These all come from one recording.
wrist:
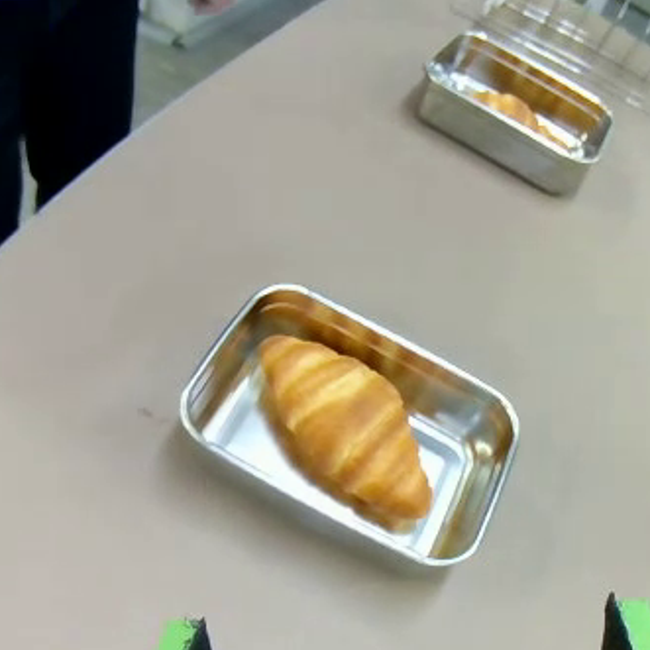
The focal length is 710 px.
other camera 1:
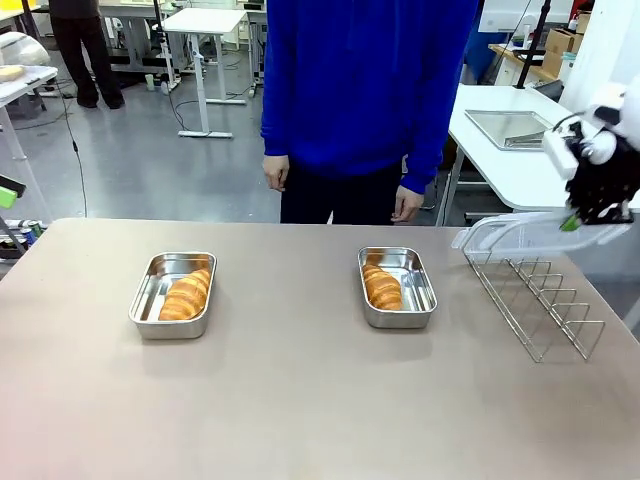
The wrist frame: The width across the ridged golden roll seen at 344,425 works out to 7.7 cm.
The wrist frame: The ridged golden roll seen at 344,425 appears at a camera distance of 41.5 cm.
